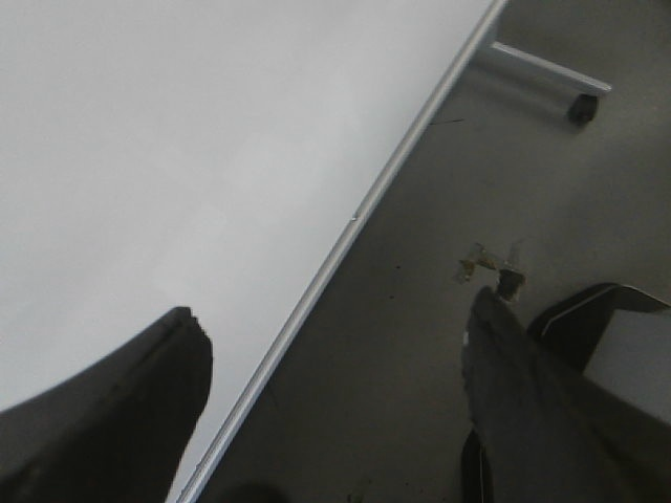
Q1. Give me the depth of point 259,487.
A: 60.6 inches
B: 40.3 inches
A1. B

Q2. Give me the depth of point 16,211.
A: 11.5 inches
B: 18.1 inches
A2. A

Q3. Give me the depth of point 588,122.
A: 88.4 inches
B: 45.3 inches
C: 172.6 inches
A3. B

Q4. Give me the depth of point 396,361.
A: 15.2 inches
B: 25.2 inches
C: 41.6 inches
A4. C

